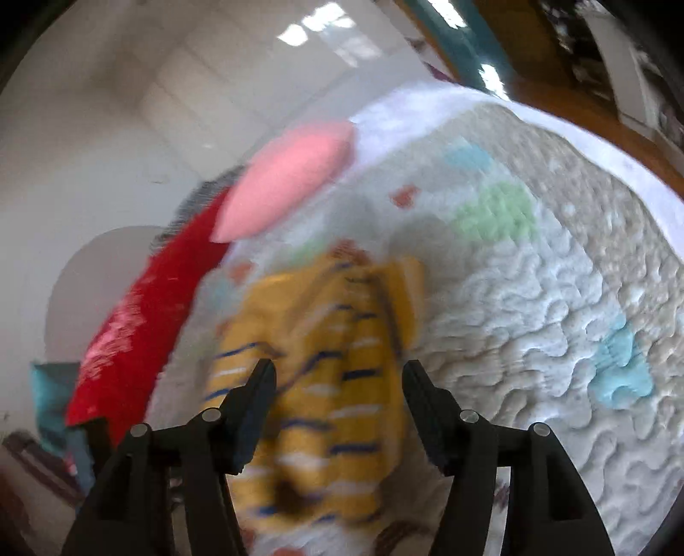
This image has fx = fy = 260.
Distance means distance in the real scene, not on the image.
Distance between the point at (340, 231) and the point at (258, 140) please 192.3cm
Looking at this photo, is the point at (230, 84) or the point at (208, 309) farther from where the picture was taken? the point at (230, 84)
How far is the point at (404, 116) located from the point at (208, 309)? 70.2cm
Could you estimate how far the point at (340, 231) is from the camera? 37.0cm
In this image, which is closer: the point at (258, 140) or the point at (379, 205)? the point at (379, 205)
Estimate how far from the lens the point at (360, 203) is. 38.1cm
If I'm looking through this camera, how far away is the point at (404, 116)? 57.4cm
Can you measure the point at (360, 203) to the point at (379, 205)? 5.1cm
